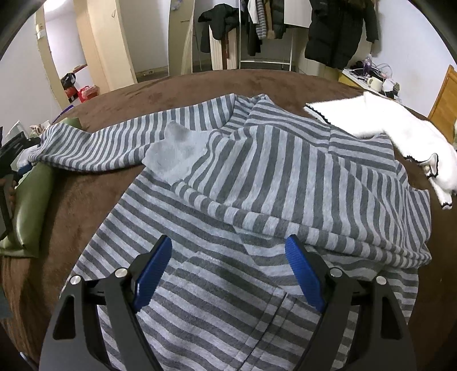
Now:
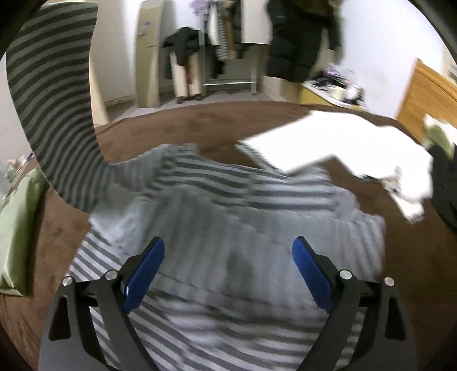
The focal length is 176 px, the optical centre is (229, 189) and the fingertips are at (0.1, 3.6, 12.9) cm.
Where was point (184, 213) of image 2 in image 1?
[279, 148]
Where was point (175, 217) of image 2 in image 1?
[269, 152]
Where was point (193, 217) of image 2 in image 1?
[288, 154]
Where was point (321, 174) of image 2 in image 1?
[387, 139]
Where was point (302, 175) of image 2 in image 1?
[369, 138]
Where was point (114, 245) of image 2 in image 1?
[175, 186]
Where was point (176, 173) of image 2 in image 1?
[254, 116]
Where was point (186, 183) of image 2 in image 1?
[269, 124]
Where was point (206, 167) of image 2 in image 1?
[285, 115]
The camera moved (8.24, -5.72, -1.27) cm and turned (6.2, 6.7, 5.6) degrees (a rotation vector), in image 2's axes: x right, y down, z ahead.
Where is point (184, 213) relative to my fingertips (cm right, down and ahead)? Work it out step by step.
In image 1: (279, 148)
Lens distortion: small
Without the rotation = (279, 148) rotated by (-6.2, -6.7, -5.6) degrees = (254, 165)
Parallax in x = 254 - 184 = 70 px
Pixels from centre = 254 - 229 = 25 px
Depth = (focal length × move right - pixels from centre × move ahead) / parallax = (176 × 8.24 - 25 × (-1.27)) / 70 = (1450.24 - (-31.75)) / 70 = 1481.99 / 70 = 21.2 cm
Right of the camera = (x - centre x) × depth / focal length = (184 - 229) × 21.2 / 176 = -5.4 cm
Down from the camera = (y - centre y) × depth / focal length = (213 - 189) × 21.2 / 176 = 2.9 cm
Offset = (right, down, depth) - fingertips = (-5.4, 2.9, 21.2) - (0.1, 3.6, 12.9) = (-5.5, -0.7, 8.3) cm
If I closed now, would that point be between the fingertips? no
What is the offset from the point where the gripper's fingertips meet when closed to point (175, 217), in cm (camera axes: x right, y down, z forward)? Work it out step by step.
In image 1: (269, 152)
Lens distortion: small
Without the rotation = (269, 152) rotated by (-6.2, -6.7, -5.6) degrees = (245, 169)
Parallax in x = 245 - 175 = 70 px
Pixels from centre = 245 - 229 = 16 px
Depth = (focal length × move right - pixels from centre × move ahead) / parallax = (176 × 8.24 - 16 × (-1.27)) / 70 = (1450.24 - (-20.32)) / 70 = 1470.56 / 70 = 21.0 cm
Right of the camera ≈ -6.6 cm
Down from the camera ≈ 3.4 cm
Offset = (right, down, depth) - fingertips = (-6.6, 3.4, 21.0) - (0.1, 3.6, 12.9) = (-6.7, -0.2, 8.1) cm
If I closed now, would that point be between the fingertips? no
